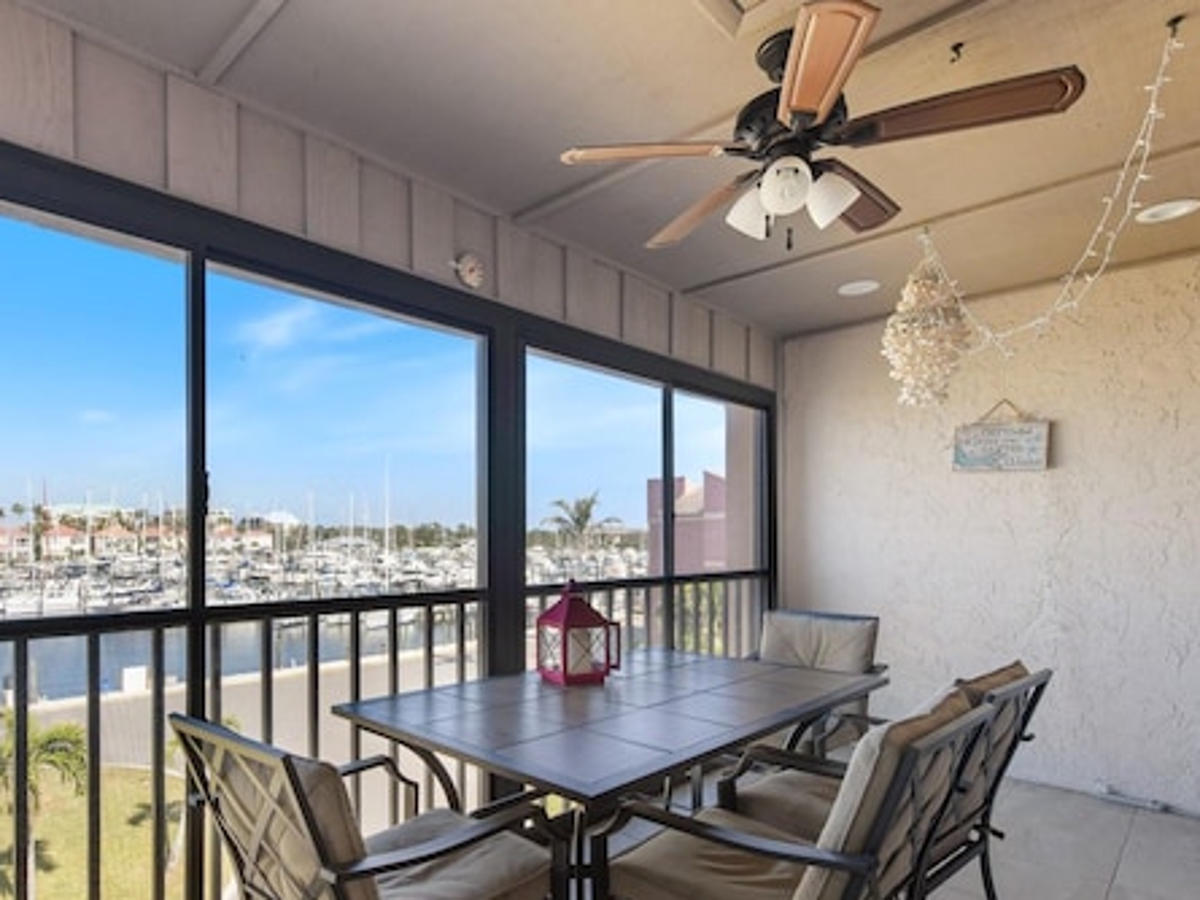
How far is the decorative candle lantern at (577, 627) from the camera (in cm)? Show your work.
Endpoints: (575, 581), (575, 686)
Actual size ≈ 37.6 cm
Apparent size = 686 - 581 = 105 px
Focal length ≈ 730 px
Depth = focal length · actual size / apparent size = 730 · 37.6 / 105 = 261.4 cm
